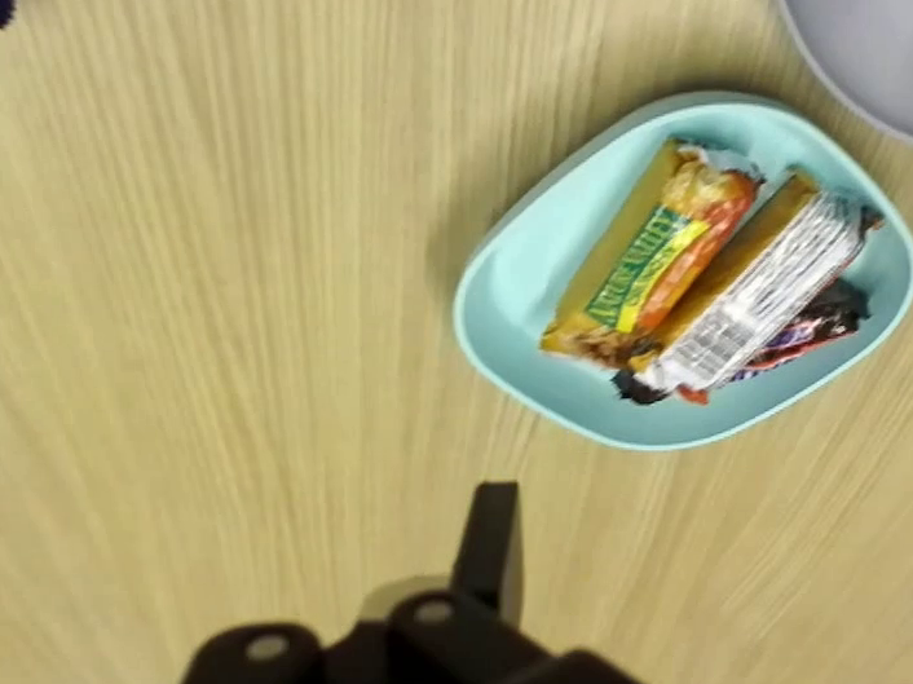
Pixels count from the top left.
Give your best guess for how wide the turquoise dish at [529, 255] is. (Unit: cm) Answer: 18.3
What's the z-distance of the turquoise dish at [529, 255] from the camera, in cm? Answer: 41.7
